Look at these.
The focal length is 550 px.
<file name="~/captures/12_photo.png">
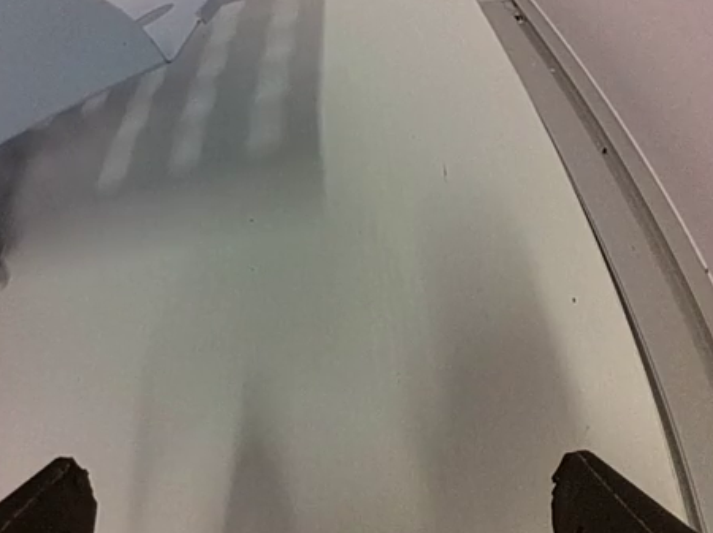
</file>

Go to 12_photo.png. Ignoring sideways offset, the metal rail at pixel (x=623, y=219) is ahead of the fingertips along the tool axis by 0.120 metres.
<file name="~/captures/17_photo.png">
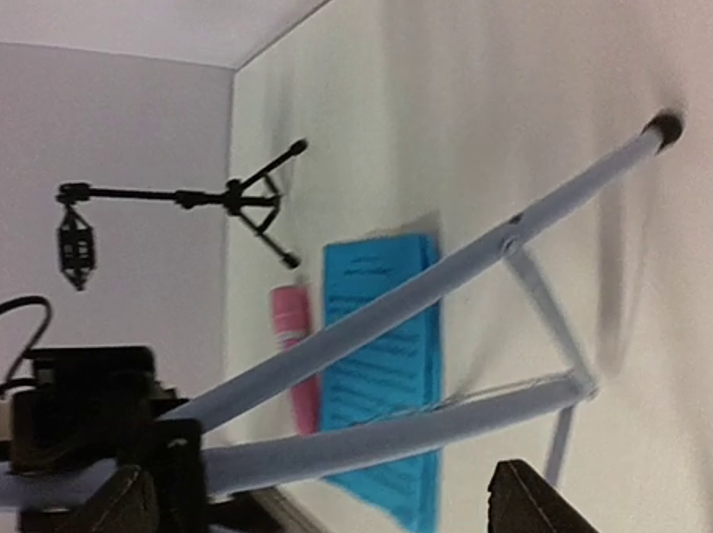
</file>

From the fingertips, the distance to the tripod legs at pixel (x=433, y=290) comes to 0.131 metres.
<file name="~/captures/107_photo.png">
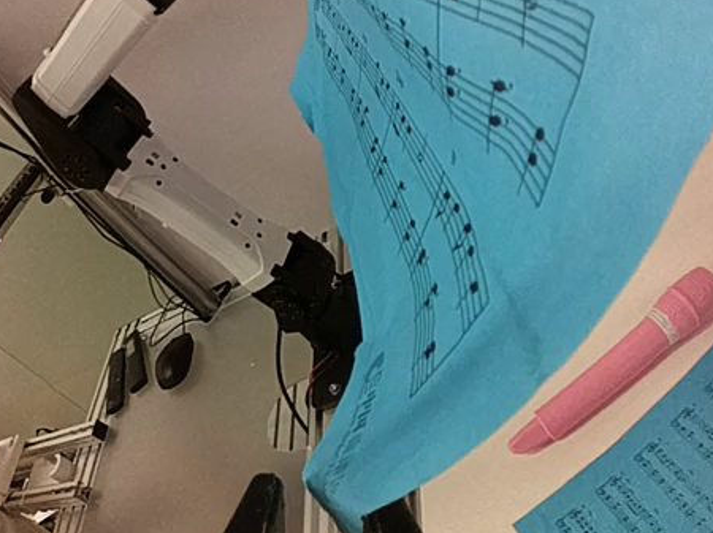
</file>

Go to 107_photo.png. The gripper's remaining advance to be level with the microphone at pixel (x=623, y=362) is 0.247 metres.
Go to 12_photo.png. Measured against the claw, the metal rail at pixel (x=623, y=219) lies right.
